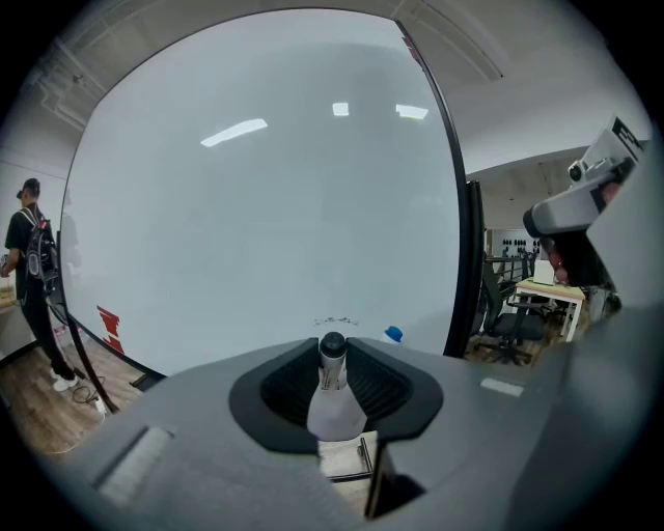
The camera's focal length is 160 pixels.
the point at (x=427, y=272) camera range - 7 inches
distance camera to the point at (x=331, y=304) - 7 inches
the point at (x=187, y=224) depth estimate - 6 inches
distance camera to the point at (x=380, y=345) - 4 inches
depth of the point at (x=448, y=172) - 7 inches
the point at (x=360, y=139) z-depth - 6 inches
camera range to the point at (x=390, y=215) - 6 inches
